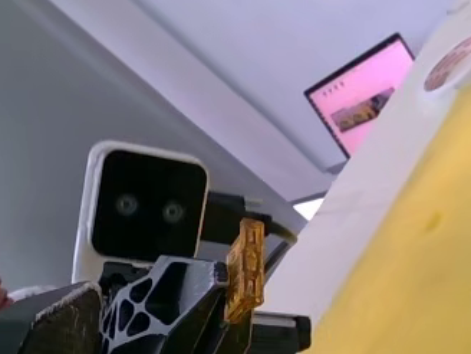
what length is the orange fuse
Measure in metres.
0.022 m.
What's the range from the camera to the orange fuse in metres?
0.121 m.
